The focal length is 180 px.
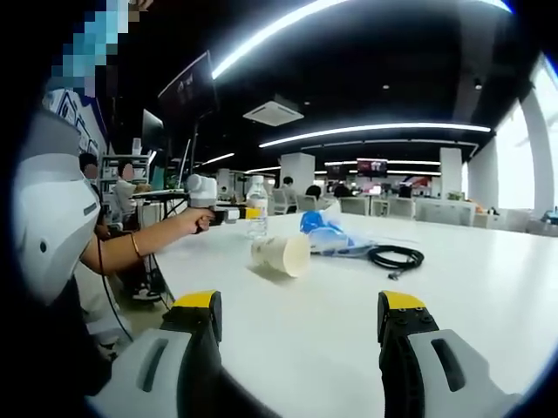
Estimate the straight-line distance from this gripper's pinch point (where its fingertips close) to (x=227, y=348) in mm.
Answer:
102

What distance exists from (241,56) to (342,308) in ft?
8.56

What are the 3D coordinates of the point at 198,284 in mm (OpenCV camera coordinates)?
(-148, 112, 242)

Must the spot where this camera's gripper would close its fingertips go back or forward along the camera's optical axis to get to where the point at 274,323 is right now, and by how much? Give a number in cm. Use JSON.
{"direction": "forward", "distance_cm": 4.8}

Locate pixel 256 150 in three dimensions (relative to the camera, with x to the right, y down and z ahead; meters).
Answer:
(-1.101, -1.797, 5.150)

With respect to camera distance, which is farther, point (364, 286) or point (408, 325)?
point (364, 286)

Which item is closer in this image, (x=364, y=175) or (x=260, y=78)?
(x=260, y=78)

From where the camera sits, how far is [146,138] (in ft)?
3.71

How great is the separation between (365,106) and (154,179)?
13.209ft

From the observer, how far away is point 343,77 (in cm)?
251.4

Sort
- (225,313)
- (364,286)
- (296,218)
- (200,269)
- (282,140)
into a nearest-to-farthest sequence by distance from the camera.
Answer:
1. (225,313)
2. (364,286)
3. (200,269)
4. (296,218)
5. (282,140)

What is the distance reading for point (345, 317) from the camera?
18.6 cm

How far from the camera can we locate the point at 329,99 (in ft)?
10.80

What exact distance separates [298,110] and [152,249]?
399.4 centimetres

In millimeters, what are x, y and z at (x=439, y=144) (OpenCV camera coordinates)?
(4063, -1894, 3765)

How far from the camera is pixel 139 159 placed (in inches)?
133.35

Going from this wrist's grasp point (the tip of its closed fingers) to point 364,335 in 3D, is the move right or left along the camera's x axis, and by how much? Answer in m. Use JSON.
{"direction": "right", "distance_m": 0.061}

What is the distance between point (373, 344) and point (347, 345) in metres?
0.03

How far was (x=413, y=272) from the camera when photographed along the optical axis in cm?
29.3

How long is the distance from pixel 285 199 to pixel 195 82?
3110 mm

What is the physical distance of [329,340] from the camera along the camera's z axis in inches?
5.86

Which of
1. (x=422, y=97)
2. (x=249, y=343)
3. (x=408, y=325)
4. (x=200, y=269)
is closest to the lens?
(x=408, y=325)

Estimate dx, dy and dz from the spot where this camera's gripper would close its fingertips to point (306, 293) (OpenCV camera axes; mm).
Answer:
(6, 60, 119)

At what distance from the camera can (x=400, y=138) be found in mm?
4242

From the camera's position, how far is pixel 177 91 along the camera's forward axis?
0.76 metres

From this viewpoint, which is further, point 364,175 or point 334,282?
point 364,175

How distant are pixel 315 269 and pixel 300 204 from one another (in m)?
2.86
